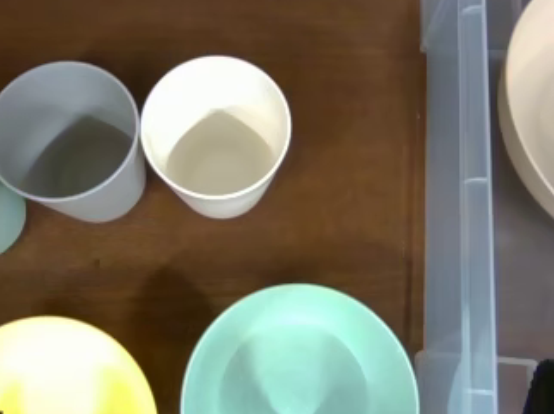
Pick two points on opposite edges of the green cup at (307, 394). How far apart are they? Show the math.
Physical span ~ 12.3 cm
Endpoints: (183, 394), (417, 394)
Span in the image = 417 - 183 = 234 px
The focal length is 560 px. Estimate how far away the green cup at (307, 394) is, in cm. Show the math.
Depth = focal length * physical span / span in the image = 560 * 12.3 / 234 = 29.4 cm
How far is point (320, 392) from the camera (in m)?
0.325
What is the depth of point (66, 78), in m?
0.298
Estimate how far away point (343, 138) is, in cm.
37.5
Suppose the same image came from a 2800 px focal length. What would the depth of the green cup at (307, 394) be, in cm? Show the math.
Depth = focal length * physical span / span in the image = 2800 * 12.3 / 234 = 147.2 cm
